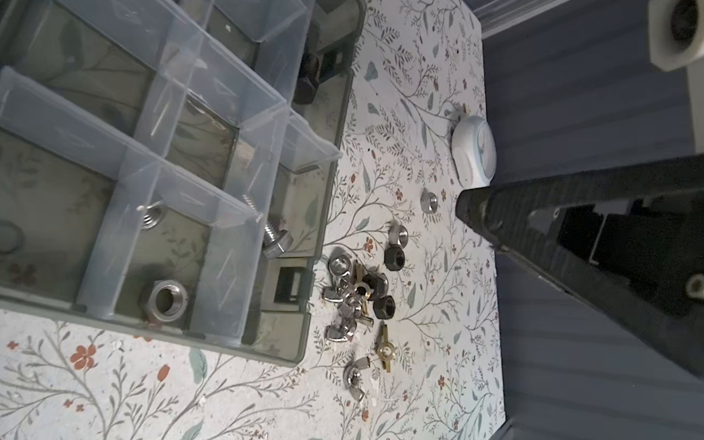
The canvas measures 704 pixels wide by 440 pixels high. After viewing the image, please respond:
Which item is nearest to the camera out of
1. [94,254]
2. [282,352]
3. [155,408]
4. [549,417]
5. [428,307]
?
[94,254]

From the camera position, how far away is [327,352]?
33.2 cm

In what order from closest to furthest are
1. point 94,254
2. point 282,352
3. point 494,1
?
point 94,254
point 282,352
point 494,1

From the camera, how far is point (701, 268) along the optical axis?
12.8 cm

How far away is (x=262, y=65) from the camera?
0.928 feet

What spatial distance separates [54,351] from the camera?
0.544 ft

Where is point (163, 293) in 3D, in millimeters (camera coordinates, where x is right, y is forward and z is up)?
(-116, 210, -43)

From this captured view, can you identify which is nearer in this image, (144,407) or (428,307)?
(144,407)

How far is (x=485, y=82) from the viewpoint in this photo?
2.630 feet

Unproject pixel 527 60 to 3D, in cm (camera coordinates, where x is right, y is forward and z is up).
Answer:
(31.7, 76.0, 27.1)

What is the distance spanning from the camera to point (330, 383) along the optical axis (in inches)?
12.93

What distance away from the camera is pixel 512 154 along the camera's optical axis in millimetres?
764

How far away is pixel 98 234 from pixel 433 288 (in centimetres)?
42.1

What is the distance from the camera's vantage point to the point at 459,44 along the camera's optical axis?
0.665 m

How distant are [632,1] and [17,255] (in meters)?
0.856

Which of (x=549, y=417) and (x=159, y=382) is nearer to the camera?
(x=159, y=382)

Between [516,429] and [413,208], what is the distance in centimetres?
51.8

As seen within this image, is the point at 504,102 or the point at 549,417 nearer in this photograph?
the point at 549,417

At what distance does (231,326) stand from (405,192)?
12.81 inches

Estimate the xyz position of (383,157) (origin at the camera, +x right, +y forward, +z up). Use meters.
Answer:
(0.034, 0.445, 0.065)

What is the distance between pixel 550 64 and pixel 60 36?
2.504ft

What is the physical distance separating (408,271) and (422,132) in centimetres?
18.4

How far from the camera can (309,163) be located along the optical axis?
300 millimetres
